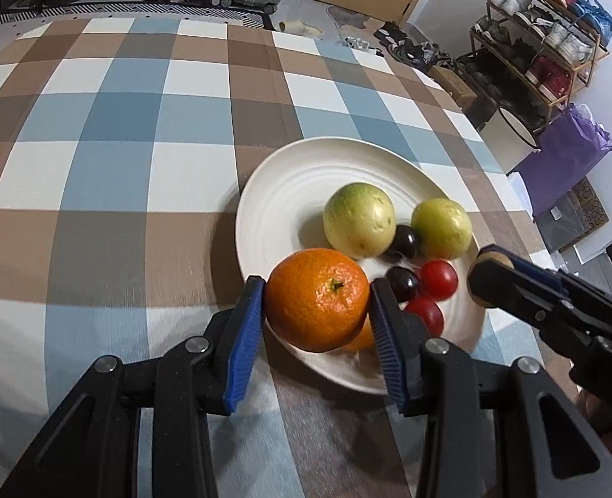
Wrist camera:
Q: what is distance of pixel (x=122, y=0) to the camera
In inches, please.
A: Its depth is about 42.9 in.
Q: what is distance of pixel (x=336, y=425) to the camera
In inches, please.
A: Its depth is about 6.5 in.
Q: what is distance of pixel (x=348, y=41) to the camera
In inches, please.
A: Its depth is about 48.4 in.
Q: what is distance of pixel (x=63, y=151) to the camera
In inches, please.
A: Its depth is about 7.1 in.
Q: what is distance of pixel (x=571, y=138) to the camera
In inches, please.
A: Its depth is about 35.7 in.
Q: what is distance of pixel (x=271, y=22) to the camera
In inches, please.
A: Its depth is about 54.2 in.
